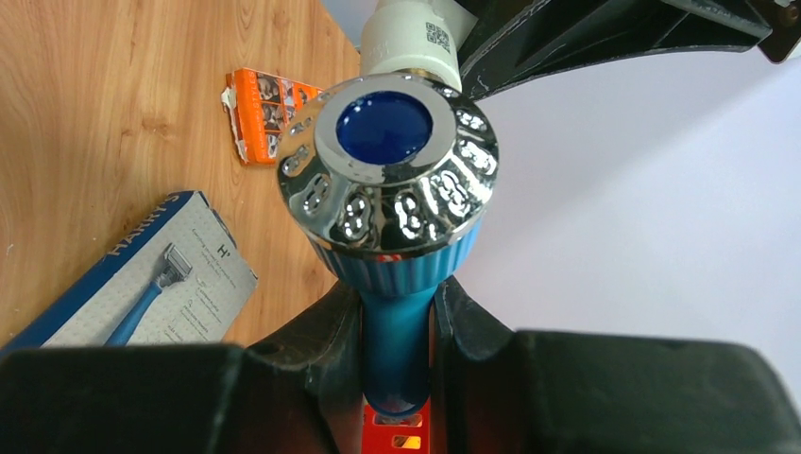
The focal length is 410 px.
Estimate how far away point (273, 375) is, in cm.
4.2
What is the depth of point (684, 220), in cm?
59.7
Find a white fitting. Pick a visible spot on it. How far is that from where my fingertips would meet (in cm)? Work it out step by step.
Where the fingertips would meet: pixel (380, 274), depth ≈ 14.9 cm
White fitting: pixel (407, 37), depth ≈ 13.9 cm
Forward = object depth - fingertip depth = 13.9 - 14.9 = -1.0 cm
Right of the fingertips ≈ 1.0 cm
Down from the fingertips ≈ -8.3 cm
Distance = √(forward² + right² + down²) = √((-1.0)² + 1.0² + (-8.3)²) = 8.4 cm
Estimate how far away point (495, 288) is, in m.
0.668
